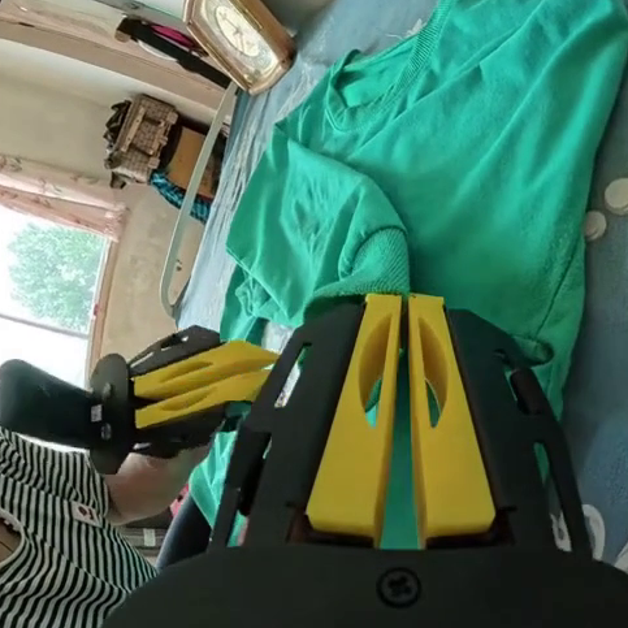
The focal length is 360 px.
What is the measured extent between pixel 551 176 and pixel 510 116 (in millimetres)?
66

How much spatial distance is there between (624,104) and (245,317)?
52.1 cm

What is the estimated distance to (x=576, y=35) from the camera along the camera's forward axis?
126 mm

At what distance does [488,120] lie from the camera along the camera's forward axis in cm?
19.7

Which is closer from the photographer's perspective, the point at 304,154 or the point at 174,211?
the point at 304,154

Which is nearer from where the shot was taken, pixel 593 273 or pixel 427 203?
pixel 593 273

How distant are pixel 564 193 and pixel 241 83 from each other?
1163 millimetres

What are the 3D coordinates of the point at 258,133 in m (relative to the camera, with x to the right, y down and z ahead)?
(-0.158, -0.452, 0.868)

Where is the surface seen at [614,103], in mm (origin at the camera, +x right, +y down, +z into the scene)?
(149, -112, 125)

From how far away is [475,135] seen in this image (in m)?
0.206

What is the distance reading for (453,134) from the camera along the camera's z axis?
0.739 ft

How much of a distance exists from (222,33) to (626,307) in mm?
1171

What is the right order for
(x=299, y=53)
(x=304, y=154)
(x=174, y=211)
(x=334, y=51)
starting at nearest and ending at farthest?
(x=304, y=154) < (x=334, y=51) < (x=299, y=53) < (x=174, y=211)

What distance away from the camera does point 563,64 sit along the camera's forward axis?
13.7 cm

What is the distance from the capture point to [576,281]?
129 millimetres

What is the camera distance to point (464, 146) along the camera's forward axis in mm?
214

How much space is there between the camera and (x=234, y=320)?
60.2cm

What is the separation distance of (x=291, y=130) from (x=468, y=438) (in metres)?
0.585

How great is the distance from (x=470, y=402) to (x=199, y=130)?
290.8 centimetres

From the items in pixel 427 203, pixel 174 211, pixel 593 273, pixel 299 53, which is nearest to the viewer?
pixel 593 273

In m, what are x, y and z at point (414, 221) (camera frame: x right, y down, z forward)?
(0.067, -0.064, 0.237)

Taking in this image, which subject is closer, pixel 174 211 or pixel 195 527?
pixel 195 527

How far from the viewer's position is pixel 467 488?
0.196 feet
